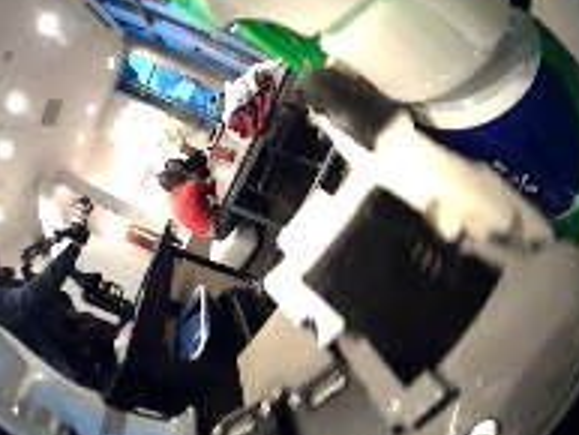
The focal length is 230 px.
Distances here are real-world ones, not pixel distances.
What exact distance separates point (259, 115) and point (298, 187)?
734 millimetres

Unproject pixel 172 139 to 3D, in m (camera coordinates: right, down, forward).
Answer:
(-3.149, -2.067, 5.372)

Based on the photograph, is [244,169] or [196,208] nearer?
[244,169]

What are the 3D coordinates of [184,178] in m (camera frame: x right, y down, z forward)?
(-0.902, -0.318, 1.812)

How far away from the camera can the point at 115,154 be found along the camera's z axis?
4771 mm

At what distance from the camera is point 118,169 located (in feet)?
15.978

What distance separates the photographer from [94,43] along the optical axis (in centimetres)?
273.4

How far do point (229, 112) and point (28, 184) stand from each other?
5.084 m

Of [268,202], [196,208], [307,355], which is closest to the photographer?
[307,355]

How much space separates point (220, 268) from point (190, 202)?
2.222 ft

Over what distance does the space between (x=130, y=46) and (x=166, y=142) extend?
9.369ft

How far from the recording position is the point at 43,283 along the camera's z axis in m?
0.599

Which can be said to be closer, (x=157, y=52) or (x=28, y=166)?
(x=28, y=166)

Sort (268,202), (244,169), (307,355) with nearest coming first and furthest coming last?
(307,355), (244,169), (268,202)

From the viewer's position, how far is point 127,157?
4928 mm

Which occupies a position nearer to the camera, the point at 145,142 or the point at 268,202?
the point at 268,202

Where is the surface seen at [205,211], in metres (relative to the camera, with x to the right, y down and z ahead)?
(-0.664, -0.033, 1.750)

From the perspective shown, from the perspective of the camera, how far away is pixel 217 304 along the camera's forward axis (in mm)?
972

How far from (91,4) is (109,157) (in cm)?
394.8

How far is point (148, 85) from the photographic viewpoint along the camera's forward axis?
4703 millimetres

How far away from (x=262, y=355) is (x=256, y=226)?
1.726 m

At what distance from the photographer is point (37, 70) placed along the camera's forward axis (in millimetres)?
1714

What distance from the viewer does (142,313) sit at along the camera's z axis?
647mm
